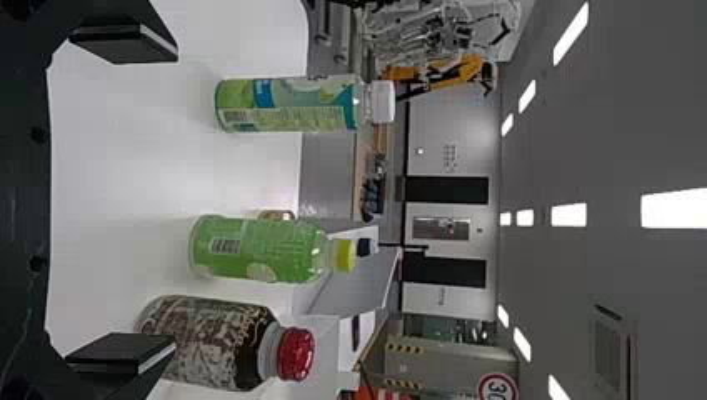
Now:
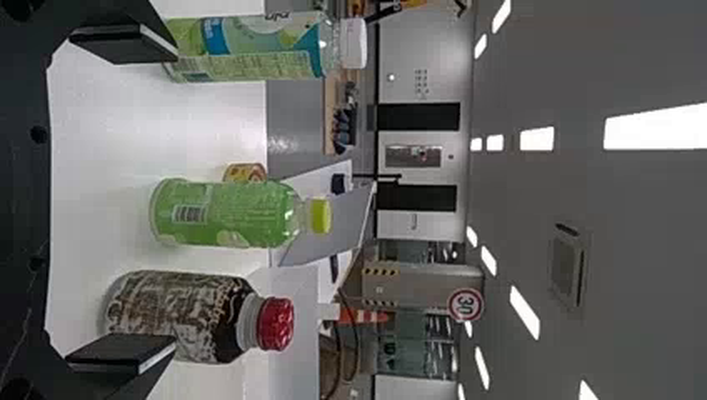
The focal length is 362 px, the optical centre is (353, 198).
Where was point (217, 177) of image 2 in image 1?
[252, 217]
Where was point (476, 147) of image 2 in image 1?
[505, 222]
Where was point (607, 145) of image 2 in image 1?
[646, 224]
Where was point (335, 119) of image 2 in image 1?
[364, 188]
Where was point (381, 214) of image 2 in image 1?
[406, 286]
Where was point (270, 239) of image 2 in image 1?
[297, 273]
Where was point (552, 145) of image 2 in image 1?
[586, 222]
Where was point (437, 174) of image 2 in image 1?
[465, 247]
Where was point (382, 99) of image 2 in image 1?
[411, 171]
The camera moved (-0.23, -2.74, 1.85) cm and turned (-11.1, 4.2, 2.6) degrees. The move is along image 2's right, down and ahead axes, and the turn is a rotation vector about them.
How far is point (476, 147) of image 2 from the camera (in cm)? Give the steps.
In image 1: (505, 222)
Lens distortion: small
With the camera's turn undone = (505, 222) rotated by (11.1, -4.2, -2.6) degrees = (475, 146)
Shift in x = 475 - 476 = -1 px, too small to triangulate
Estimated depth ≈ 826.8 cm
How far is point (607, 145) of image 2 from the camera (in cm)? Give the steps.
In image 1: (646, 224)
Lens distortion: small
With the camera's turn undone = (646, 224) rotated by (11.1, -4.2, -2.6) degrees = (606, 142)
Shift in y = 142 - 145 = -3 px, too small to triangulate
Estimated depth ≈ 296.3 cm
